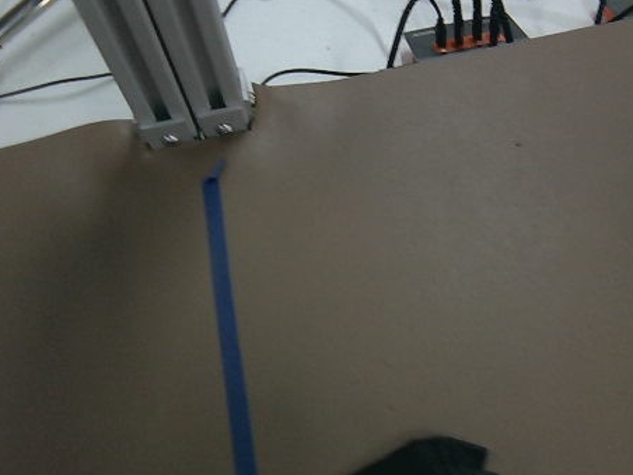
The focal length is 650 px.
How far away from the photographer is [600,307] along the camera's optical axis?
13.18 inches

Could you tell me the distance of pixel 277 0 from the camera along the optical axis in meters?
0.611

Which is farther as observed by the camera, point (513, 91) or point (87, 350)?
point (513, 91)

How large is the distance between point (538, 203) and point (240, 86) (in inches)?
7.32

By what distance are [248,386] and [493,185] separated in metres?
0.179

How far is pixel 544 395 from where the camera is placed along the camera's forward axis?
1.043 ft

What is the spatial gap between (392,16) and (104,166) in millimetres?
311

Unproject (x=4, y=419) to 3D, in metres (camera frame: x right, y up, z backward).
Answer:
(-0.157, -0.092, -0.341)

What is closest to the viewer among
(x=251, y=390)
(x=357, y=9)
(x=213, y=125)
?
(x=251, y=390)

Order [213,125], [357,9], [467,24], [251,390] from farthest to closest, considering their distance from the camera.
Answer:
[357,9], [467,24], [213,125], [251,390]

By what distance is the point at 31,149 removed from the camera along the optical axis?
418 millimetres

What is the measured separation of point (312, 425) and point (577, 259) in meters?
0.168

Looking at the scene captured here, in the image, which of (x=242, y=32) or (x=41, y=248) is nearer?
(x=41, y=248)

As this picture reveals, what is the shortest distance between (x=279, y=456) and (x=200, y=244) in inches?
4.97

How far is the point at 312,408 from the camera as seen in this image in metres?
0.328

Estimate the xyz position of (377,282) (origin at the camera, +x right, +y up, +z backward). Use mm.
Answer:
(34, -25, -355)

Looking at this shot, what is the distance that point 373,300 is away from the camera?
0.350 metres

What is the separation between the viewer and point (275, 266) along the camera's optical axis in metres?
0.365

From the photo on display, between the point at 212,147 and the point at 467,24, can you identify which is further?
the point at 467,24

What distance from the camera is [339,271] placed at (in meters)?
0.360

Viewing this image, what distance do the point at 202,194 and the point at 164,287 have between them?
6.1cm

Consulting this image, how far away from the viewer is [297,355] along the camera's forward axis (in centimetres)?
34.1

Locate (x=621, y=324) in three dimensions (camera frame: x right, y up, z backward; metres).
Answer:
(0.159, -0.046, -0.330)
